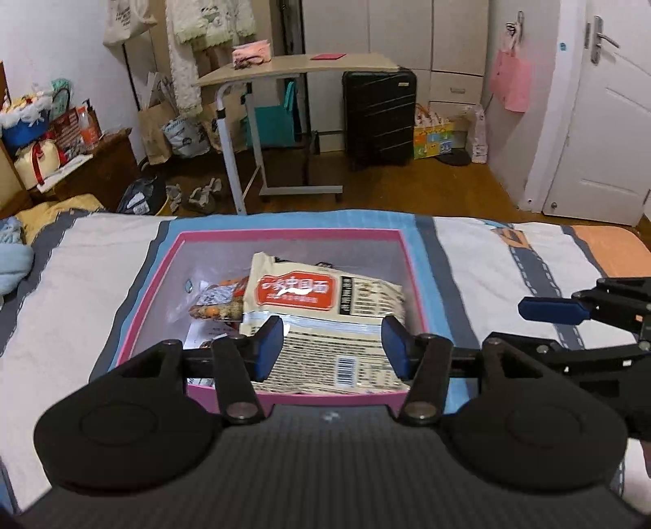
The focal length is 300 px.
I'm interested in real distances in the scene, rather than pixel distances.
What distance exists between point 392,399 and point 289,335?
0.107 metres

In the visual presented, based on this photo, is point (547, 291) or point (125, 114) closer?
point (547, 291)

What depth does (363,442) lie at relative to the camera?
5.0 centimetres

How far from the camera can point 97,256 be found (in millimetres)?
502

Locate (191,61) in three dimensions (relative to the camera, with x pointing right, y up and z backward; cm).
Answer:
(-57.0, 78.7, -98.4)

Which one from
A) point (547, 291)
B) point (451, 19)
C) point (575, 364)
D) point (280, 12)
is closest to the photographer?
point (575, 364)

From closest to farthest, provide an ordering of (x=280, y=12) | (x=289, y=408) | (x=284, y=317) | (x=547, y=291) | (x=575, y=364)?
1. (x=289, y=408)
2. (x=575, y=364)
3. (x=284, y=317)
4. (x=547, y=291)
5. (x=280, y=12)

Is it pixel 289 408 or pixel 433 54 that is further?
pixel 433 54

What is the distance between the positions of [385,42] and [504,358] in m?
1.654

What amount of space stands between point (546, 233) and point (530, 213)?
942 millimetres

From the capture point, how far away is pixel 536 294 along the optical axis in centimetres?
38.1

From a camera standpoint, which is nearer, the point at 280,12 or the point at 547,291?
the point at 547,291

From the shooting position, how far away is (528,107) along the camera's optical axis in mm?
1043

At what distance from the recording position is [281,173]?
1.480 meters

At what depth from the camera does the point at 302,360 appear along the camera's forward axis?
25.9cm

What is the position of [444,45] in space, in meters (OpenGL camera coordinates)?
(0.622, 1.110, -1.276)

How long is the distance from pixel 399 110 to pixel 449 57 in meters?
0.492

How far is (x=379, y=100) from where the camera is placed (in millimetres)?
1311

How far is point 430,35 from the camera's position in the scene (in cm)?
124.0

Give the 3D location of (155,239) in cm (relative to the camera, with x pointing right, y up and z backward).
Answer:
(-34.7, 2.5, -53.9)

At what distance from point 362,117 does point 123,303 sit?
4.307ft

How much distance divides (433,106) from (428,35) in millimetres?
430

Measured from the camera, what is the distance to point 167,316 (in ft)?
1.057
